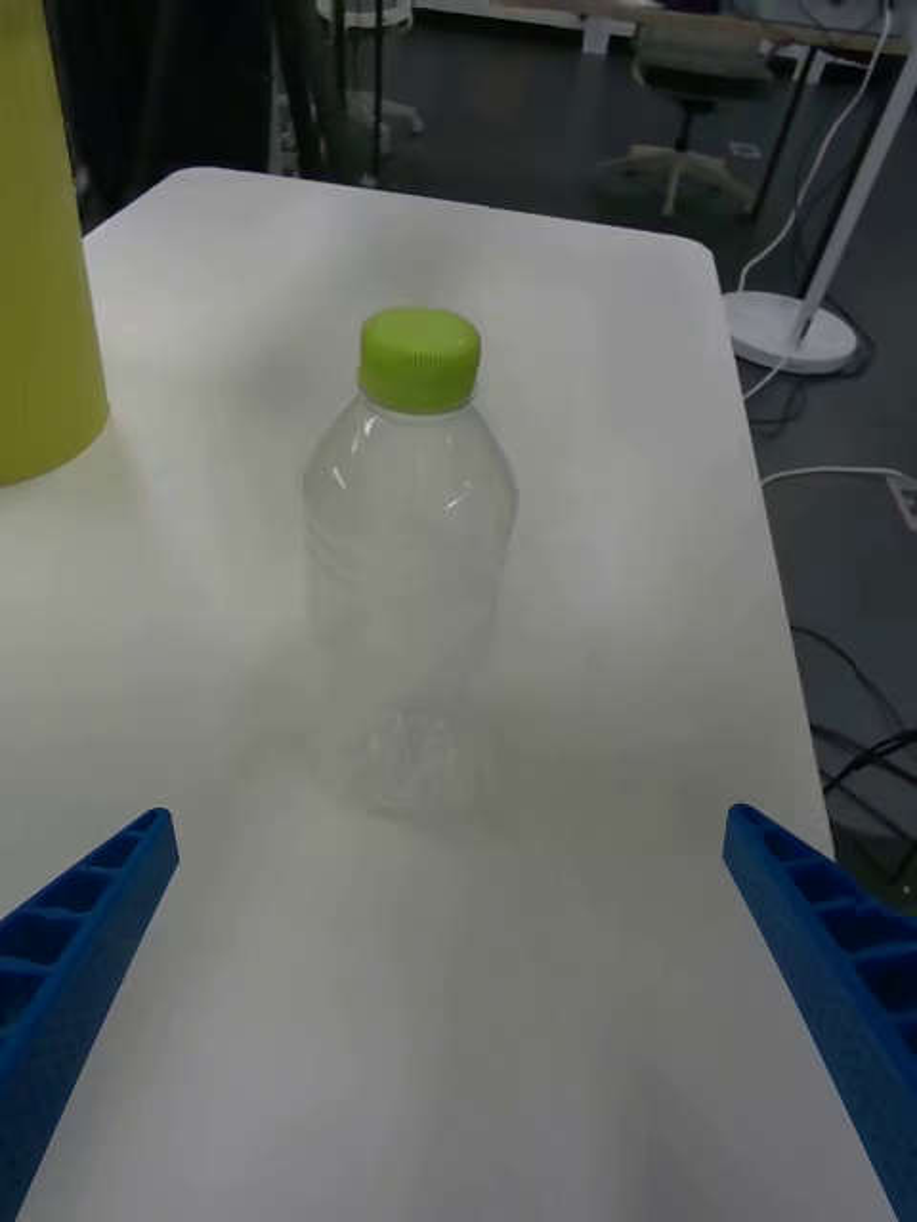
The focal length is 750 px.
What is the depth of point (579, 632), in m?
0.40
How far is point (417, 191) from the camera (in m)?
3.10
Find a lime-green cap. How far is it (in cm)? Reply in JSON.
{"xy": [419, 363], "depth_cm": 17.9}
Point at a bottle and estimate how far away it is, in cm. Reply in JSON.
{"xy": [409, 520], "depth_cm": 20.4}
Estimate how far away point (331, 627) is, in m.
0.24
